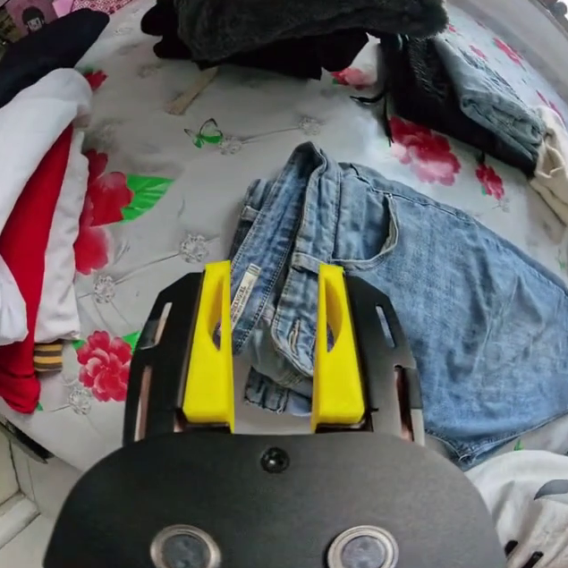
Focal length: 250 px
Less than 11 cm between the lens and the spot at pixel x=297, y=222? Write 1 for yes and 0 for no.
0

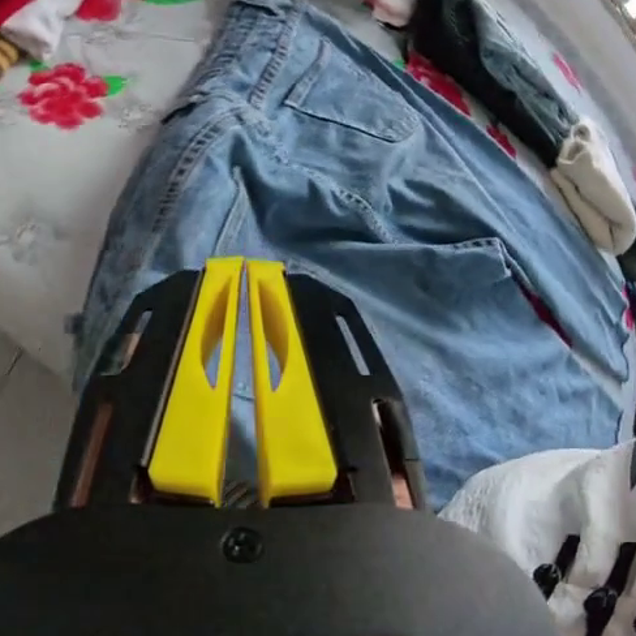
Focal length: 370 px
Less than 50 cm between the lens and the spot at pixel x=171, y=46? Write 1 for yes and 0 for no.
1

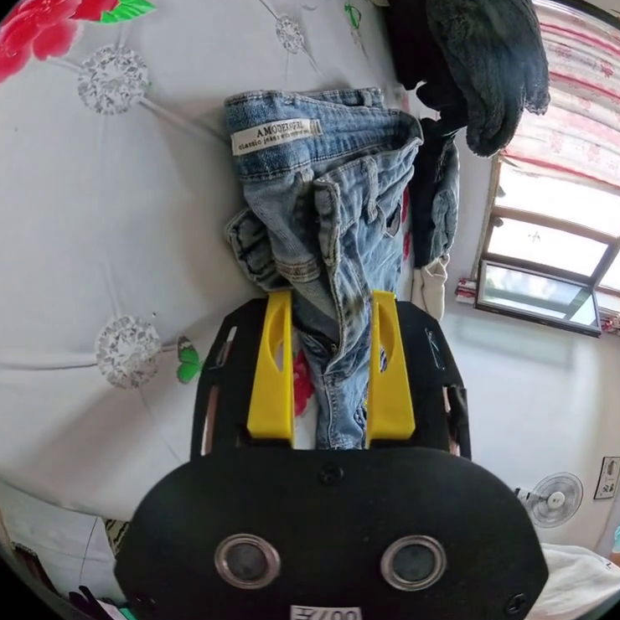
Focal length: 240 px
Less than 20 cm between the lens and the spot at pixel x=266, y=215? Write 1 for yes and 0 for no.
1

